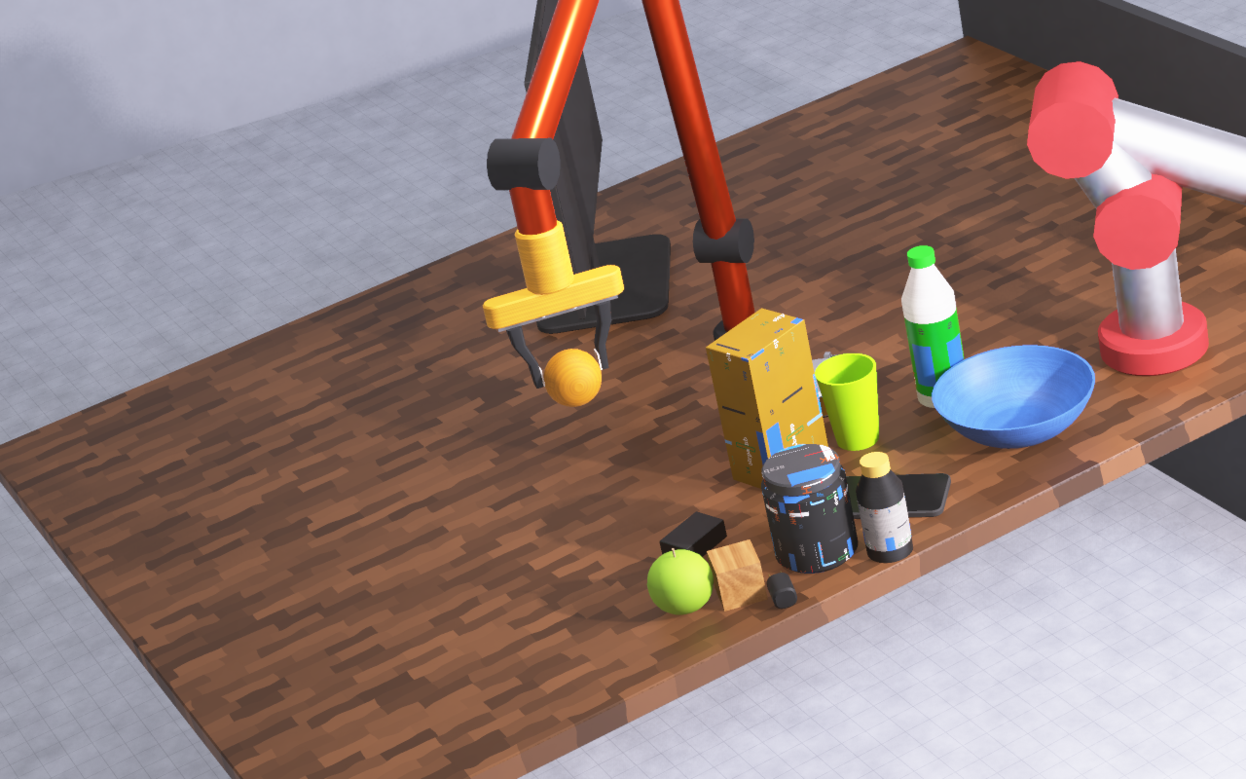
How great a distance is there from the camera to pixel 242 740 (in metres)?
2.876

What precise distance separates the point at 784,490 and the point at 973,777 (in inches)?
32.32

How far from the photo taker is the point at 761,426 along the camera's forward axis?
9.978ft

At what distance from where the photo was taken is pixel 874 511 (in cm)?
289.3

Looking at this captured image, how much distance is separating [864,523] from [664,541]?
228 millimetres

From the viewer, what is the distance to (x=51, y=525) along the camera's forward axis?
334.5cm

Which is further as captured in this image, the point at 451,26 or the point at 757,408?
the point at 451,26

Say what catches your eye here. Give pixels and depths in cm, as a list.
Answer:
- box [695,535]: 300.0 cm
- bowl [1014,394]: 314.6 cm

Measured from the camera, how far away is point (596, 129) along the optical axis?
3.718m

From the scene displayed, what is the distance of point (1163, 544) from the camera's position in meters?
3.911

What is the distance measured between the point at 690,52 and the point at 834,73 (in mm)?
2428

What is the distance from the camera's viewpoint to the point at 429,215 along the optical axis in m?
5.336

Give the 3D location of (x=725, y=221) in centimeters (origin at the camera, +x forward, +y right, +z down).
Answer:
(326.9, 12.1, -19.8)

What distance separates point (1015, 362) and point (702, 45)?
2746mm

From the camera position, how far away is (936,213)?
3.593 meters

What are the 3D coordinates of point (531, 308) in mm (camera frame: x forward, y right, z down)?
(2867, -94, -84)

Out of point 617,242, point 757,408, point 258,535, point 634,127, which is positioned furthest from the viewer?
point 634,127
